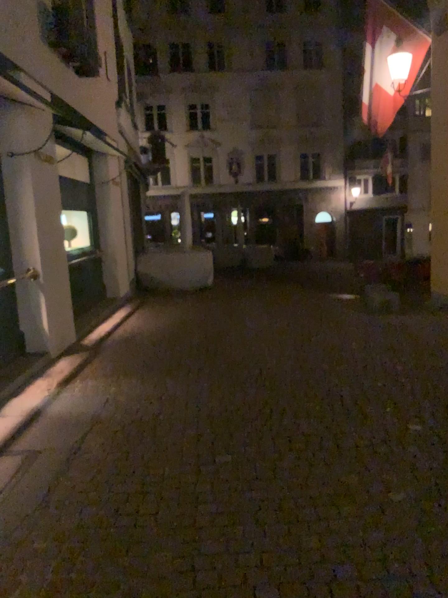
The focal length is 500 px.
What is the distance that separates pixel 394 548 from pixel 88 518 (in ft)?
4.87

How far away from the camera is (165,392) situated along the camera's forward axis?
445 cm

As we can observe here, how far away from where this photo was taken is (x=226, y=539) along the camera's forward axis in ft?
7.80

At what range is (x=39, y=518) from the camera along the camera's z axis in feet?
8.32

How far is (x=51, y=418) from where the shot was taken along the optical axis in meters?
3.84

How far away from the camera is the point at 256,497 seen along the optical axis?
272 centimetres

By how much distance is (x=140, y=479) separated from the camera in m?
2.94

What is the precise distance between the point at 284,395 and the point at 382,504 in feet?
5.64

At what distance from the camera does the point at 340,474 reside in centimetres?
292

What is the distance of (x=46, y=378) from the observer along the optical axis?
4.82 metres

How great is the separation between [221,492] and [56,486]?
94 centimetres

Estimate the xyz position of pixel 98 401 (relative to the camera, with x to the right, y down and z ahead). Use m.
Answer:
(-1.05, 0.91, 4.20)

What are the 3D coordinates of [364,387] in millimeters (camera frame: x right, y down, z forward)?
(1226, 828, 4359)

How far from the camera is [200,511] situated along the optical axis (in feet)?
8.56

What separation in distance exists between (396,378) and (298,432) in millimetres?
1484

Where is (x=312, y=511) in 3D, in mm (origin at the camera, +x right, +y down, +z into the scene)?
(459, 1121, 2566)
